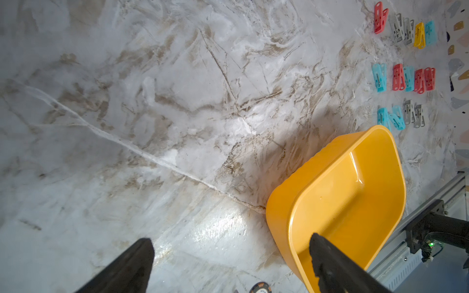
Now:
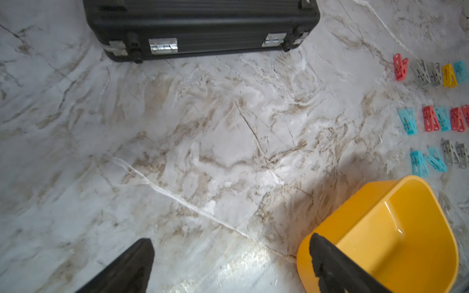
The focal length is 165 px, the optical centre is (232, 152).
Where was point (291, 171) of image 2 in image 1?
[264, 120]
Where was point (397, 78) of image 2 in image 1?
[375, 30]
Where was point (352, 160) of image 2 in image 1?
[325, 113]
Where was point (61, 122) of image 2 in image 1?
out of view
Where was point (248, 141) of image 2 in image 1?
[216, 82]
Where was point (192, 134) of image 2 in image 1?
[144, 66]
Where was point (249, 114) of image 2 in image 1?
[218, 50]
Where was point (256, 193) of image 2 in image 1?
[225, 143]
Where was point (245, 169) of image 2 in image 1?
[213, 115]
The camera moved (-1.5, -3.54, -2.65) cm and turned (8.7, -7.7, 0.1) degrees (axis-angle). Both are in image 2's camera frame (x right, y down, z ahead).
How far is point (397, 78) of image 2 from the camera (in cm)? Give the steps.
In image 1: (375, 30)
Lens distortion: small, but non-square pixels can throw off triangulation
Depth ≈ 36.4 cm
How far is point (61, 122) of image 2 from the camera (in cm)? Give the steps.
In image 1: out of view, so can't triangulate
Depth ≈ 19.0 cm
